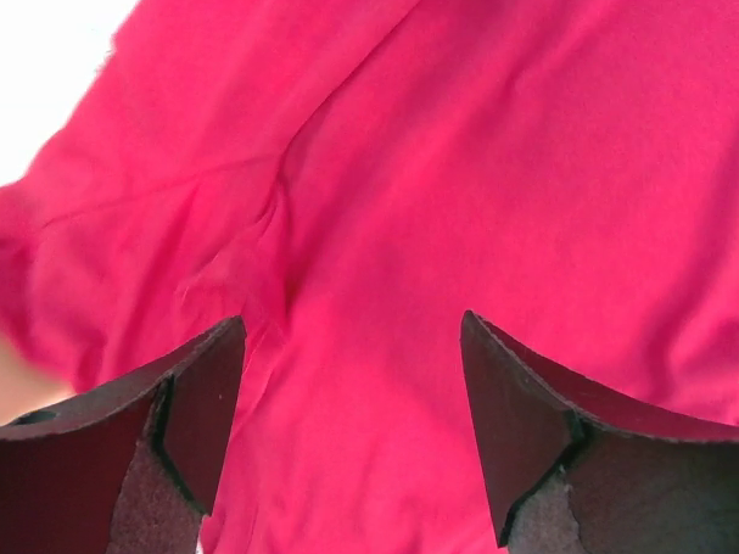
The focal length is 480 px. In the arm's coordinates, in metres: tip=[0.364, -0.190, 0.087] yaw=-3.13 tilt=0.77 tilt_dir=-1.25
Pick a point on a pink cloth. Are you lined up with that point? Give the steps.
Pink cloth: pixel (347, 162)
Where the gripper would land if lowered vertically: (393, 290)
Error right in the picture ≈ -0.018 m
Error up in the picture ≈ 0.054 m
Picture right, in the arm's axes = (cos(yaw), sin(yaw)) = (cos(-3.13), sin(-3.13)) = (-1.000, -0.012)
Picture up, in the arm's axes = (-sin(yaw), cos(yaw)) = (0.012, -1.000)
Move = error right × picture right + error up × picture up = -0.018 × (-1.000, -0.012) + 0.054 × (0.012, -1.000) = (0.019, -0.054) m
Goal = tip + move = (0.364, -0.190) + (0.019, -0.054) = (0.383, -0.244) m
Distance to move = √(0.019² + (-0.054)²) = 0.057 m
Lined up (within 0.02 m)? 0.057 ≥ 0.02, so no
